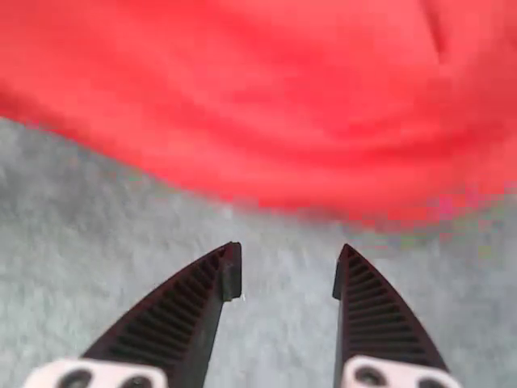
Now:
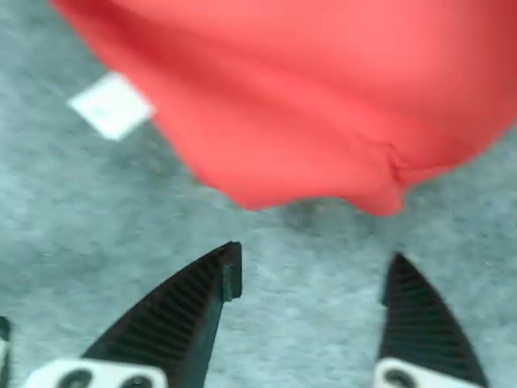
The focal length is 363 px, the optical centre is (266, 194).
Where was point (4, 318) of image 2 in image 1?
out of view
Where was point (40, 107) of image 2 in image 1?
out of view
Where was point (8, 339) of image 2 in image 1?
out of view
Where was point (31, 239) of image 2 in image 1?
out of view
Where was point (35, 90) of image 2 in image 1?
out of view
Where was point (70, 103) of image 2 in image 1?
out of view
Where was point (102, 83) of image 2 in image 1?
out of view
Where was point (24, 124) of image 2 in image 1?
out of view
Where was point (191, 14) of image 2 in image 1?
out of view
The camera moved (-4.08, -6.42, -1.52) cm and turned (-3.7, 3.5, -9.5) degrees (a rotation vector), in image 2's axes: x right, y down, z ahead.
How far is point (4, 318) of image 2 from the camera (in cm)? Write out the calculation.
Same point in image 1: out of view, so can't triangulate
Depth: about 18.3 cm
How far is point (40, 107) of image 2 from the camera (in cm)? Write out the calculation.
Same point in image 1: out of view, so can't triangulate
Depth: about 13.6 cm
